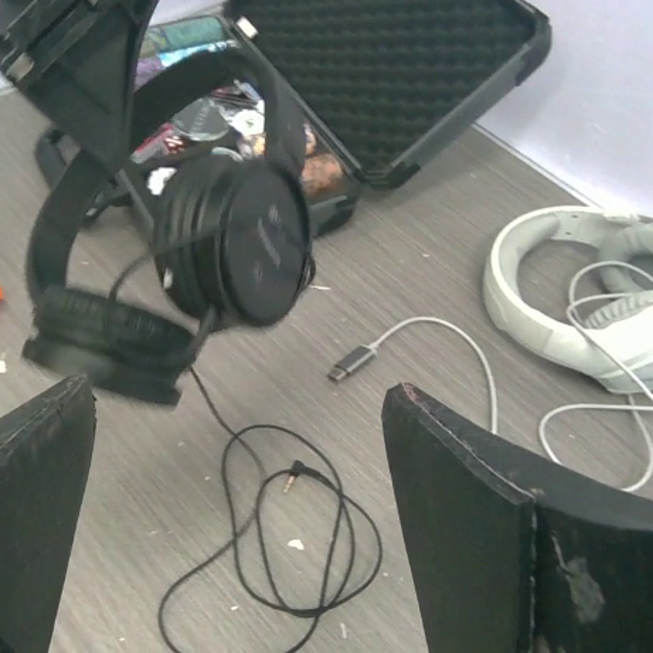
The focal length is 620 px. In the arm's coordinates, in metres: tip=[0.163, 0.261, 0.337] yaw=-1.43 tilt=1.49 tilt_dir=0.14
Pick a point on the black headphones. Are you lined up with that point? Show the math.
Black headphones: pixel (233, 259)
Spot straight below the gripper: (201, 626)
Offset right in the picture: about 0.000 m
Offset up in the picture: about 0.071 m
Picture right, in the arm's axes = (cos(yaw), sin(yaw)) = (cos(-1.43), sin(-1.43)) = (0.140, -0.990)
Picture up, in the arm's axes = (-sin(yaw), cos(yaw)) = (0.990, 0.140)
Move = offset right * picture right + offset up * picture up = 0.000 * (0.140, -0.990) + 0.071 * (0.990, 0.140) = (0.070, 0.010) m
Target = tip + move = (0.163, 0.261) + (0.070, 0.010) = (0.233, 0.271) m
Distance to move = sqrt(0.070^2 + 0.010^2) = 0.071 m
Lined up (within 0.02 m)? 0.071 >= 0.02, so no
